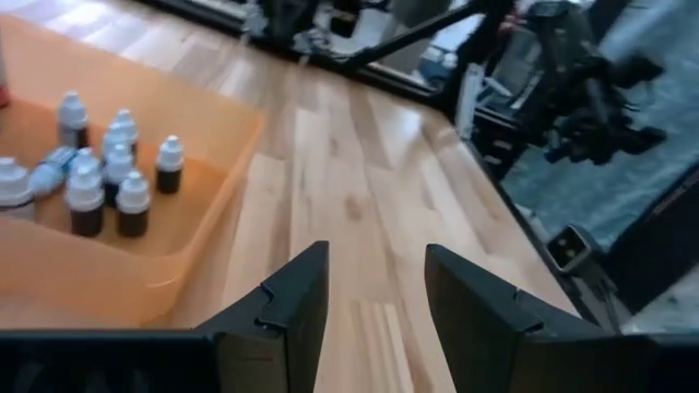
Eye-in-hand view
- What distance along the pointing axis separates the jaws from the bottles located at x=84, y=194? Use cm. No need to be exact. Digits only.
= 10
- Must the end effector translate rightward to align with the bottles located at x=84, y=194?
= No
